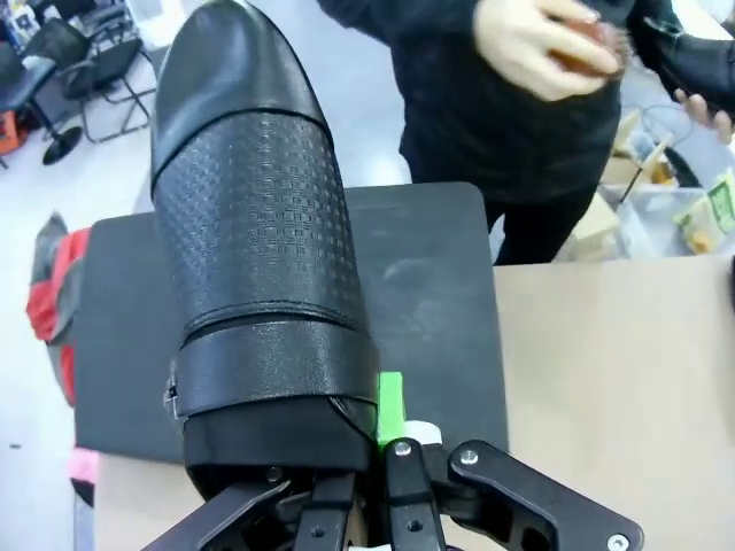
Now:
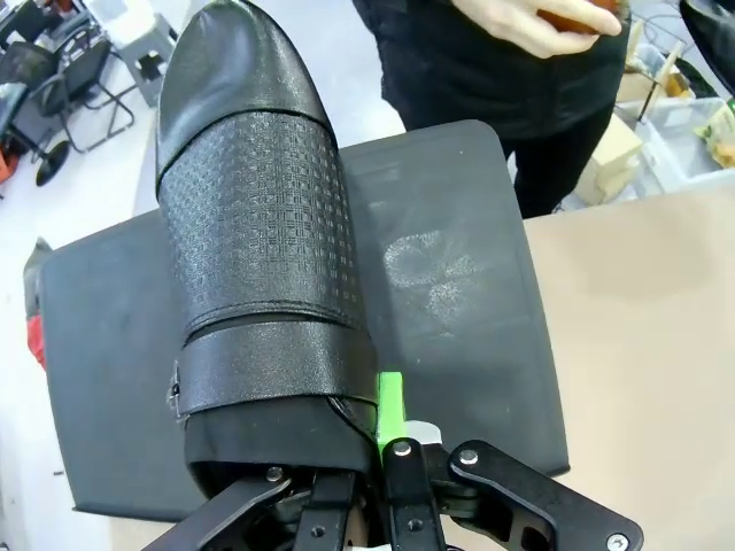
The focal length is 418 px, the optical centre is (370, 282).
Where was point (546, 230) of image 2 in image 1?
[507, 277]
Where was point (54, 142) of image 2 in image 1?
[68, 126]
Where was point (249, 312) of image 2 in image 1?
moved
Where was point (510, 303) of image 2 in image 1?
[469, 319]
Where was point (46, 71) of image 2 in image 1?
[75, 54]
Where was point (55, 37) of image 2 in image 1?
[87, 22]
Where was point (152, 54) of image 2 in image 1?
hidden
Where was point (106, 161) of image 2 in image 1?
[115, 155]
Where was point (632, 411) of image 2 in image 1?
[560, 427]
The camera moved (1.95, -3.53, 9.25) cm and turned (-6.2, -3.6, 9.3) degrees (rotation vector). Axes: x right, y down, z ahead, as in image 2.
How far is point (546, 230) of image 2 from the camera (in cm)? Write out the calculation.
Same point in image 1: (507, 277)
Lens distortion: too large to triangulate
Estimated depth ≈ 36.5 cm
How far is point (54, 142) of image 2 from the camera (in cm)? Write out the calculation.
Same point in image 1: (68, 126)
Lens distortion: too large to triangulate
Estimated depth ≈ 216.1 cm
